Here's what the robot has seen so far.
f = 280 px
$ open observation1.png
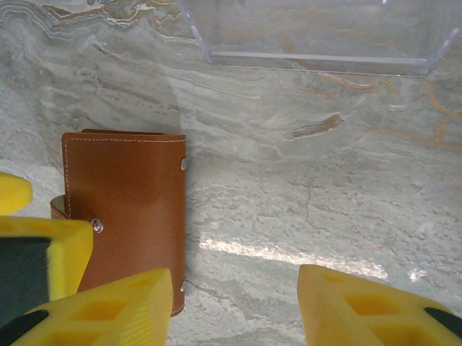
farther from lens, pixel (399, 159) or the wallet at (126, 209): wallet at (126, 209)
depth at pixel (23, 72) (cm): 18.6
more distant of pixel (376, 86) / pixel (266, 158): pixel (266, 158)
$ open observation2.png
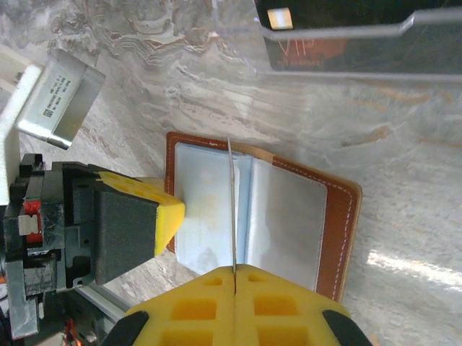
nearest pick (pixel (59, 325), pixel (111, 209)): pixel (111, 209)
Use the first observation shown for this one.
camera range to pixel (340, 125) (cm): 13.6
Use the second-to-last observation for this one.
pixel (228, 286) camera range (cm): 16.9
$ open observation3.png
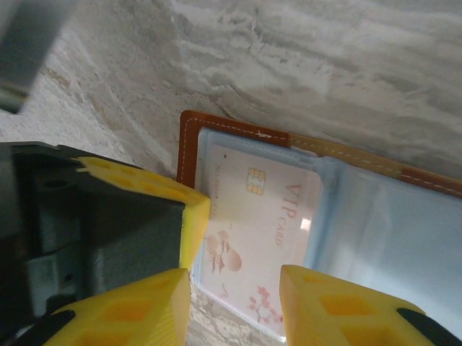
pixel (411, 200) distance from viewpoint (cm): 9.1
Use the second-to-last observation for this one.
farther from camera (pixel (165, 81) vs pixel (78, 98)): pixel (165, 81)
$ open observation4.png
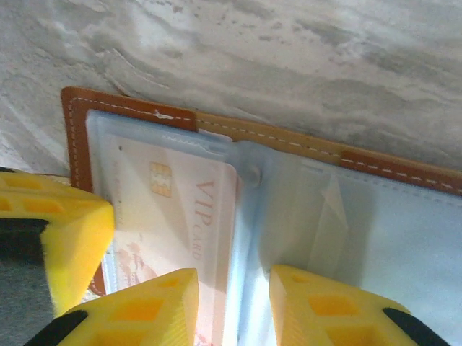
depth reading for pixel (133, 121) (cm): 9.6
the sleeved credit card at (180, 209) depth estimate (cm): 9.8
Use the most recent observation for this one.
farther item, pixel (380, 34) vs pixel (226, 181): pixel (226, 181)
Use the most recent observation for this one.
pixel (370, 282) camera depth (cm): 8.1
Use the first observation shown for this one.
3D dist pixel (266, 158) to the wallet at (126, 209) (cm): 8.0
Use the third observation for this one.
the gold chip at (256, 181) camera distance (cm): 12.4
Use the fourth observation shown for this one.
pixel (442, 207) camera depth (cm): 6.8
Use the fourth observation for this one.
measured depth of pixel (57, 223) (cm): 7.8
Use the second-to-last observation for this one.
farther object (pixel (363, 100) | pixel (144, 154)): pixel (144, 154)
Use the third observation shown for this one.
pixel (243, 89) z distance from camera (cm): 12.6
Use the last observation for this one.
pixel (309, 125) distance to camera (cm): 7.7
